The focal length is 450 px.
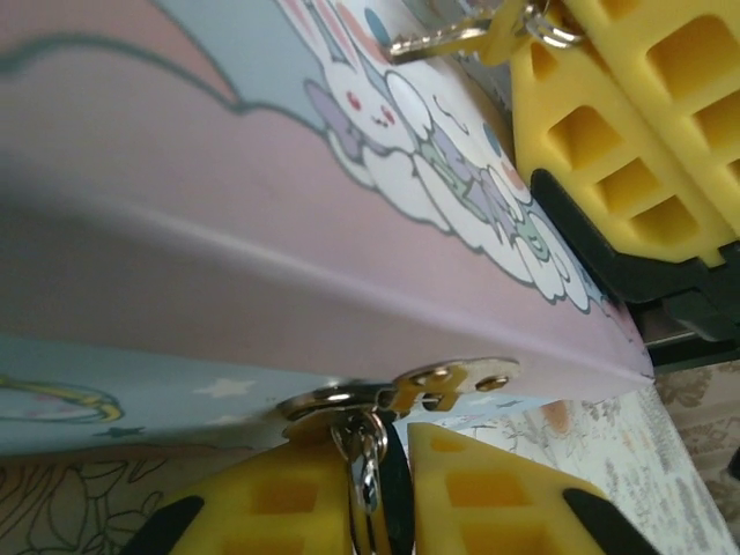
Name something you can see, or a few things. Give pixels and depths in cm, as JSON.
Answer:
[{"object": "small padlock", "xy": [397, 491], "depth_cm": 6.8}, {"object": "key", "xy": [446, 41], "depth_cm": 7.0}]

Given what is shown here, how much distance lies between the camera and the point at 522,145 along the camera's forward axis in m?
0.087

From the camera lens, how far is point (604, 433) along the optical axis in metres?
0.308

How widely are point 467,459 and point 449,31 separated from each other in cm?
6.9

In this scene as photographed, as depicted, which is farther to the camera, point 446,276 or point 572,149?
point 572,149

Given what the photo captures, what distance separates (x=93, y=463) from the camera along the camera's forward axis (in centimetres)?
7.9

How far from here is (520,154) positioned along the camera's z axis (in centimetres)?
8.8

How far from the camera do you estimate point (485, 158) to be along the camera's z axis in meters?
0.076

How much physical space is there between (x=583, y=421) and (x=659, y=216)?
0.773 ft

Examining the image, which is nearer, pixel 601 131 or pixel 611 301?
pixel 601 131

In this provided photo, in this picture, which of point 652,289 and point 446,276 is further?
point 652,289

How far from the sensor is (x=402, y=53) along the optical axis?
6.5cm

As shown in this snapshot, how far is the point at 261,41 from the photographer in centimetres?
4.1

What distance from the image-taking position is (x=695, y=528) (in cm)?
38.1

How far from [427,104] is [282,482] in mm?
62

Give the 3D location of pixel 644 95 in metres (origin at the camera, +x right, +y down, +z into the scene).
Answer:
(0.043, -0.029, 0.071)

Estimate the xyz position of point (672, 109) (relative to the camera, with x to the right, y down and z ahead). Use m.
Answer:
(0.047, -0.027, 0.071)

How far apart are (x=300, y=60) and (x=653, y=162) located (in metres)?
0.066
